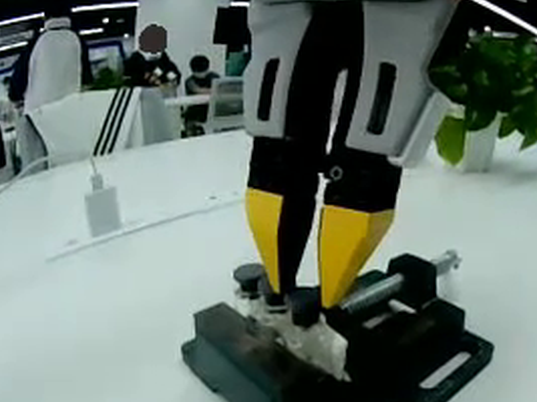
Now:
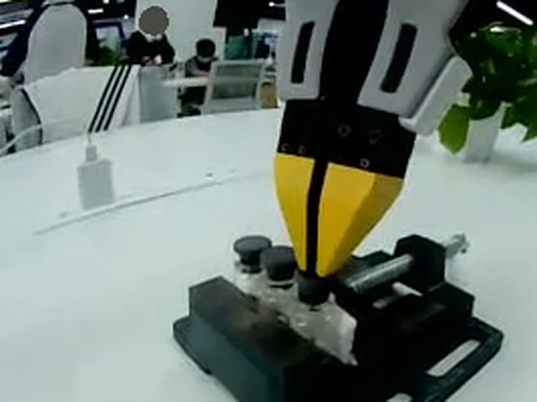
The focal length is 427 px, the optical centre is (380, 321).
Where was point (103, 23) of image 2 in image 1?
[104, 42]
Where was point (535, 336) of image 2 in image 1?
[529, 346]
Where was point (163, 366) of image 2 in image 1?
[171, 388]
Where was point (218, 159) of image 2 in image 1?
[221, 181]
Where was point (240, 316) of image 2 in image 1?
[242, 340]
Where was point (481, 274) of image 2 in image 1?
[474, 288]
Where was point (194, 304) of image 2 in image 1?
[199, 329]
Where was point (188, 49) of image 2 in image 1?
[186, 66]
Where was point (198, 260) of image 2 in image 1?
[202, 282]
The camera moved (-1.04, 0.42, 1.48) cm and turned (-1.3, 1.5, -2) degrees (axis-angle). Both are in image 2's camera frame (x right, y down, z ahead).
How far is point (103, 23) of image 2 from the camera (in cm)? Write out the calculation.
Match in image 1: (104, 42)
Lens distortion: too large to triangulate
Depth ≈ 347.4 cm
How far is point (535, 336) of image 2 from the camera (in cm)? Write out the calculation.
Match in image 1: (529, 346)
Lens distortion: too large to triangulate
Depth ≈ 27.7 cm
